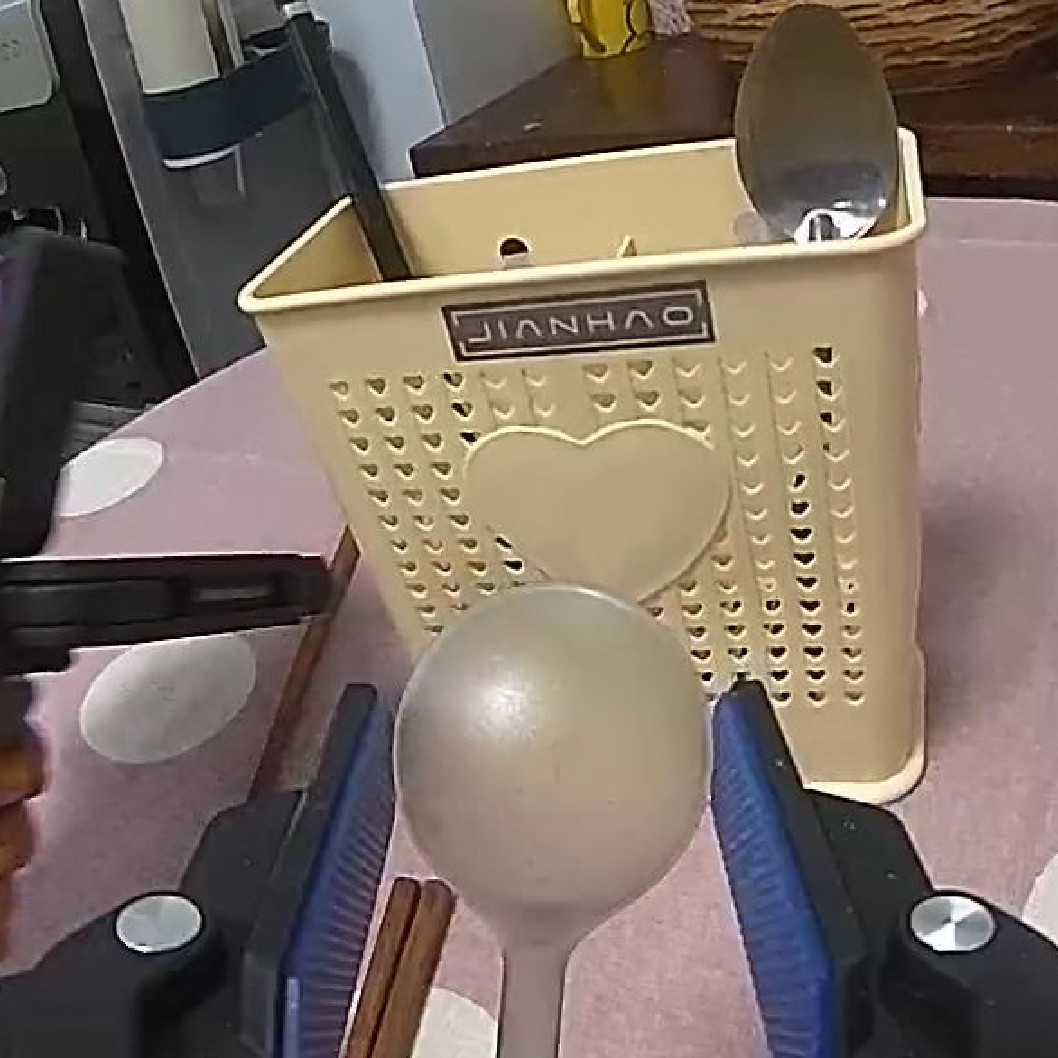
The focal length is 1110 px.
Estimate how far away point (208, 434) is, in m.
0.535
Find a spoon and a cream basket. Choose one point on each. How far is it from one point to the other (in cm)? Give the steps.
Spoon: pixel (816, 134), depth ≈ 23.5 cm
Cream basket: pixel (616, 396), depth ≈ 21.8 cm
Gap in the image plane ≈ 7.5 cm
Depth gap = 23.5 − 21.8 = 1.7 cm
Total distance = √(gap in the image plane² + depth gap²) = √(7.5² + 1.7²) = 7.7 cm
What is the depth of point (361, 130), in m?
1.054
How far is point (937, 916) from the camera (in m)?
0.077
